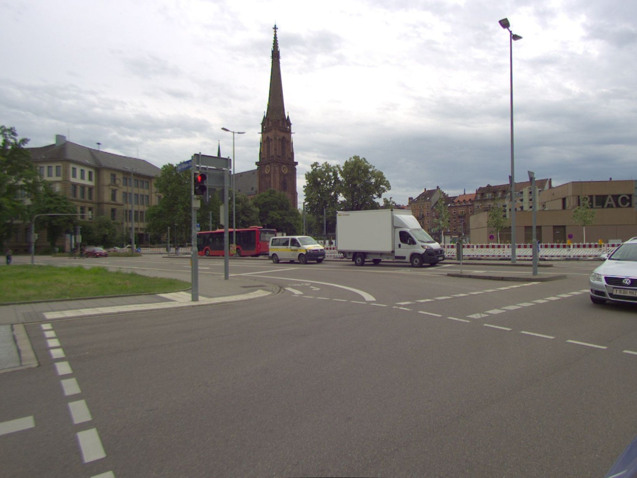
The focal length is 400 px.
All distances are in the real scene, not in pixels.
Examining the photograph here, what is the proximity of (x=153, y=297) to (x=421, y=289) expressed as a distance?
7.59 meters

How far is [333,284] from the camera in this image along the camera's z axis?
15.1m

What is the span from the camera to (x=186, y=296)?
11.1 meters

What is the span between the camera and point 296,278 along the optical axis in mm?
18306

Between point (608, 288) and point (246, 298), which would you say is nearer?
point (608, 288)

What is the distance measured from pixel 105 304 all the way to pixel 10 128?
171 feet

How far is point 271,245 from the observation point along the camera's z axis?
1188 inches

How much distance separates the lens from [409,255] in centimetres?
2164

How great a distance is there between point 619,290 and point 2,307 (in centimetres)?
1311

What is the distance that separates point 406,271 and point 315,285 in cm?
606

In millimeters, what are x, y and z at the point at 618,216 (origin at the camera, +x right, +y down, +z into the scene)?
(32212, -2372, 40996)

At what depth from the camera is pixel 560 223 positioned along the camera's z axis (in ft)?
138

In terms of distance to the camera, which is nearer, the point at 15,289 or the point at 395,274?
the point at 15,289

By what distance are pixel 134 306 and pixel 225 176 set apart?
30.1 ft

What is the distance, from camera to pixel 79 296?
410 inches

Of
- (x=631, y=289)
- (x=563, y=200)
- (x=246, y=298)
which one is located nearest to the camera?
(x=631, y=289)

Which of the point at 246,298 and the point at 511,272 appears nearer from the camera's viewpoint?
the point at 246,298

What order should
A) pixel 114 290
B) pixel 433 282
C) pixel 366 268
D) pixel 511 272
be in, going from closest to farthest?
pixel 114 290 → pixel 433 282 → pixel 511 272 → pixel 366 268

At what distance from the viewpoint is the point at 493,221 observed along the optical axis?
3753cm

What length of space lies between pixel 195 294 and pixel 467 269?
1336 cm

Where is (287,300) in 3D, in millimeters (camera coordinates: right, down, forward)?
(-769, 1503, 10084)

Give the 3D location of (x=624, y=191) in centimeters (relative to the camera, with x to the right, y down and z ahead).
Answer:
(3284, -490, 4090)

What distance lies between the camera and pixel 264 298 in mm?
11099
